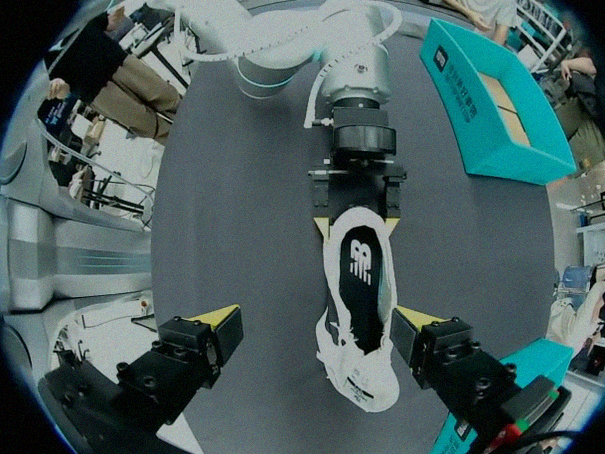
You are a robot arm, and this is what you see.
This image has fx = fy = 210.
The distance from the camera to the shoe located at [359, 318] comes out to 9.8 in.
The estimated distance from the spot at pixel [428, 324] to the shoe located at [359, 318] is 7.6 in.
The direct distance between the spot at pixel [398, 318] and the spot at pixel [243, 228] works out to 11.6 in.
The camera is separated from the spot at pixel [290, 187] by 13.4 in.
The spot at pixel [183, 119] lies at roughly 16.5 in from the camera.
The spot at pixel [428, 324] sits 2.9 in from the camera.
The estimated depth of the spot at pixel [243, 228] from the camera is 13.5 in.
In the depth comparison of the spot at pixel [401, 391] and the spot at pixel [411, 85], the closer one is the spot at pixel [401, 391].
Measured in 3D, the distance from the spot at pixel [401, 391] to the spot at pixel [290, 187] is 16.6 in.
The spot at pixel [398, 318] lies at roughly 3.7 in from the camera.
